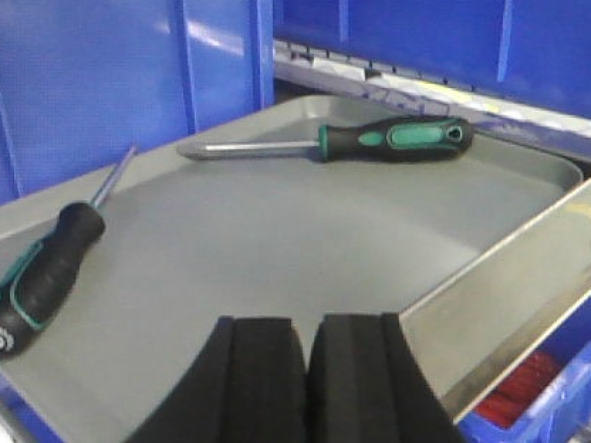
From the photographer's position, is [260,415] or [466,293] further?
[466,293]

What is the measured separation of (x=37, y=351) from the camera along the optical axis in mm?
329

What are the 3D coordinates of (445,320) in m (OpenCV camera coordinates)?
(0.070, 0.046, 0.327)

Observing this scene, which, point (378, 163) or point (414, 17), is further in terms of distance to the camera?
point (414, 17)

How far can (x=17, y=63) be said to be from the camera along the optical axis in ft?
1.346

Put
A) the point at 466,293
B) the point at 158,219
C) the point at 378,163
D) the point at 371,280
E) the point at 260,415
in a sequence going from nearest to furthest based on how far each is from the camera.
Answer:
the point at 260,415
the point at 466,293
the point at 371,280
the point at 158,219
the point at 378,163

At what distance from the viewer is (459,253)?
389 millimetres

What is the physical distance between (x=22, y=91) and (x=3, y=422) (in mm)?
207

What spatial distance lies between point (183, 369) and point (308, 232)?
12.7 cm

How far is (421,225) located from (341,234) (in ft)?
0.159

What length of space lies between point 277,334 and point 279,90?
20.73 inches

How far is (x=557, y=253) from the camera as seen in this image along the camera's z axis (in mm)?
404

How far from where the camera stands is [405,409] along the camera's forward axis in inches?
3.60

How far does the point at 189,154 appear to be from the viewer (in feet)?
1.646

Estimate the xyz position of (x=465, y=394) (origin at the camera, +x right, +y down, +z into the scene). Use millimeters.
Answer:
(84, 85, 351)

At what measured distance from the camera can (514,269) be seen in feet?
1.201

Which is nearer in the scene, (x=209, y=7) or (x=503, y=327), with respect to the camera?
(x=503, y=327)

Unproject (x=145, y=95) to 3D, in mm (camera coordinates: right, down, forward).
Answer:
(-103, -87, 482)

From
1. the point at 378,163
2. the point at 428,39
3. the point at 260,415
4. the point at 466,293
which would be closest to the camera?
the point at 260,415

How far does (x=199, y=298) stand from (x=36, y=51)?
18.3 cm

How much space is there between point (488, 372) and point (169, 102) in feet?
0.927

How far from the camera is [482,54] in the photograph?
617 mm

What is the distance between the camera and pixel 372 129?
479 mm
